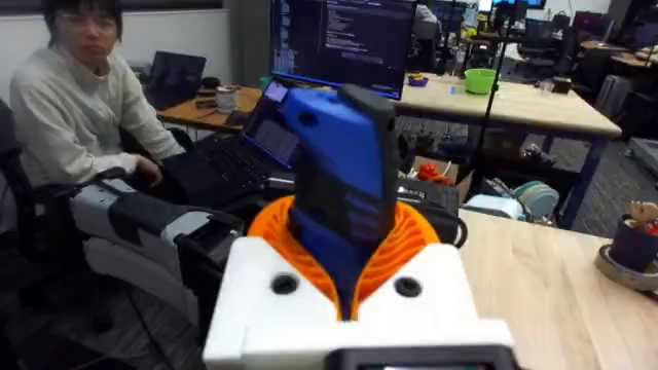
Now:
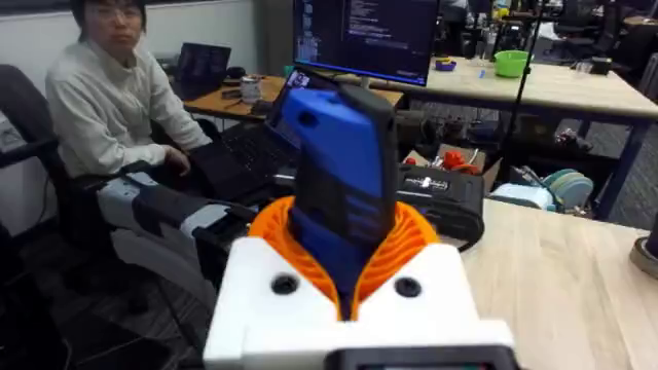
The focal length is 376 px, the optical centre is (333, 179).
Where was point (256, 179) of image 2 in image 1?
[233, 189]
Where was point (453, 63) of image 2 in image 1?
[425, 79]
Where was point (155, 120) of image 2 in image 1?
[126, 129]
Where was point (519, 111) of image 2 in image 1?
[488, 126]
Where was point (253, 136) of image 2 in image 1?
[229, 146]
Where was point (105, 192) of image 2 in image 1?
[79, 199]
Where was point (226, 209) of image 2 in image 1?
[208, 216]
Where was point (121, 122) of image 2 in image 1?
[90, 130]
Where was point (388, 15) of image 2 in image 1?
[364, 31]
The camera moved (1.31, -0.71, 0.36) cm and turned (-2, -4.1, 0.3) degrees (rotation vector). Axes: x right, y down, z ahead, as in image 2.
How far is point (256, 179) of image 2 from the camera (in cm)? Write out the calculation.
In image 1: (233, 189)
Lens distortion: small
Corrected for the turn = (233, 189) rotated by (2, 4.1, -0.3) degrees = (261, 176)
Disparity in x = 261 - 256 = 5 px, too small to triangulate
Estimated depth ~ 93.3 cm
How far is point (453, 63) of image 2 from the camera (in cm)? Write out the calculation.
In image 1: (425, 79)
Lens distortion: small
Corrected for the turn = (425, 79) rotated by (2, 4.1, -0.3) degrees = (455, 62)
Disparity in x = 455 - 453 = 2 px, too small to triangulate
Estimated depth ~ 237.7 cm
